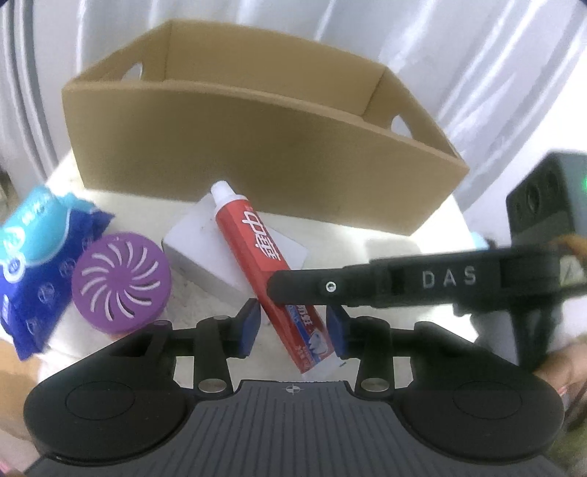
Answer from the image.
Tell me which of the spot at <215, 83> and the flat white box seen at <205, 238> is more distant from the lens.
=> the spot at <215, 83>
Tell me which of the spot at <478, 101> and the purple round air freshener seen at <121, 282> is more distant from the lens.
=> the spot at <478, 101>
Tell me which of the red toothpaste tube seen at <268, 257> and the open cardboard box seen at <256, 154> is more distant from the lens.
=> the open cardboard box
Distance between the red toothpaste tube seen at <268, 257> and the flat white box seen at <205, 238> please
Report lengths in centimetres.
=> 6.0 centimetres
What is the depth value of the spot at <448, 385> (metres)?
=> 0.056 metres
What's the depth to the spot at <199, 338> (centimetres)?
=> 8.6 centimetres
